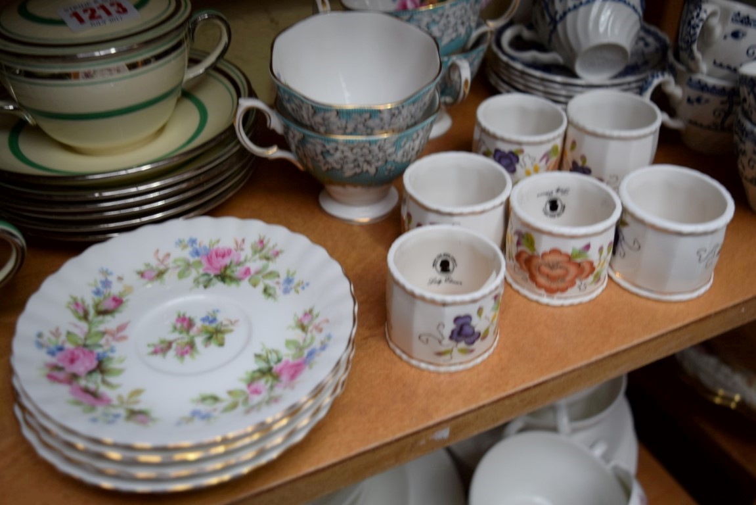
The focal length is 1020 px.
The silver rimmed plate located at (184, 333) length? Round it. 15cm
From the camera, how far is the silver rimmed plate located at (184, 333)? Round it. 45cm
